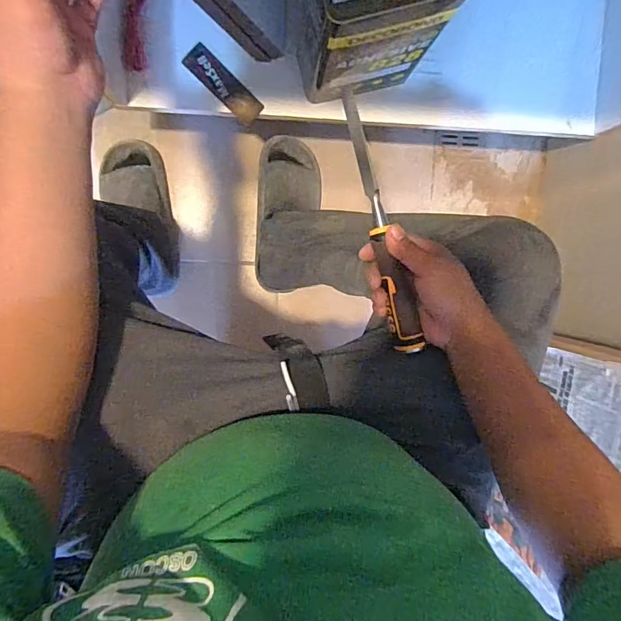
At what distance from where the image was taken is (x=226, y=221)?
0.880 metres

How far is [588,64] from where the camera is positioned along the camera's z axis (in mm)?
714

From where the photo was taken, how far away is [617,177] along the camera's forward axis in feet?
2.327

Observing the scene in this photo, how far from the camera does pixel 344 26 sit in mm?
490

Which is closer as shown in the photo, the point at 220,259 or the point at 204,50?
the point at 204,50

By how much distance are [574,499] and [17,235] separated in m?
0.456

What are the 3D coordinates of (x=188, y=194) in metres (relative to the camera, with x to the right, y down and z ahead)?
(-0.241, -0.229, 0.873)

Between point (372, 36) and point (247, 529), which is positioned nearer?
point (247, 529)

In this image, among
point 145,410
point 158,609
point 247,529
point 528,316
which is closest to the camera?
point 158,609

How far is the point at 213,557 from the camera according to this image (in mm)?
249

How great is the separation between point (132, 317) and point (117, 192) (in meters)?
0.490

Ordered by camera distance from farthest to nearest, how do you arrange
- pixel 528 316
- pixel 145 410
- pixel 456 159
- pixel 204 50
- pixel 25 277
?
1. pixel 456 159
2. pixel 204 50
3. pixel 528 316
4. pixel 145 410
5. pixel 25 277

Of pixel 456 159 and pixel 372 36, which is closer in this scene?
pixel 372 36

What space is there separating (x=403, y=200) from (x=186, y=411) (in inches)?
25.60

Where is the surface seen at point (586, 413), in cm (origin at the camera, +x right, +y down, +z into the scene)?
(36.3, 13.5, 58.2)

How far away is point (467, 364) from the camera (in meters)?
0.432

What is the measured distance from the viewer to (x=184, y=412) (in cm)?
40.0

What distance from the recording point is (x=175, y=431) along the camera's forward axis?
1.294ft

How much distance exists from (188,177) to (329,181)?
278mm

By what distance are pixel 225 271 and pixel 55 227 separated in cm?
55.1

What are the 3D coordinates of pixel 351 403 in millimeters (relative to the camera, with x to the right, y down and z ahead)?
(41, 94, 448)

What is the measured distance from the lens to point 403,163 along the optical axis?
887 mm

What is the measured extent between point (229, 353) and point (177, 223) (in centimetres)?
52.7
